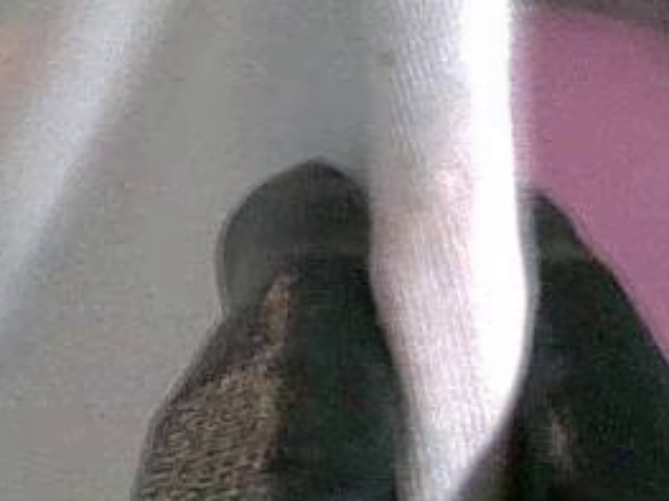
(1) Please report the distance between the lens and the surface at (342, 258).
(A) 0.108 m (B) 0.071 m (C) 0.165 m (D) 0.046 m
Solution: B
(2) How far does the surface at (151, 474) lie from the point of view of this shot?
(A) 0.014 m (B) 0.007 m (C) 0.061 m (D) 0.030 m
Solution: C
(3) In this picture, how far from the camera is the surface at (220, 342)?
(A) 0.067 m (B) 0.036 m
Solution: A
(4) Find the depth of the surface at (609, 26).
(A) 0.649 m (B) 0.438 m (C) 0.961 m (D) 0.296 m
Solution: C
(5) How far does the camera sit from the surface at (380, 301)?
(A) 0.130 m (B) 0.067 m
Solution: B
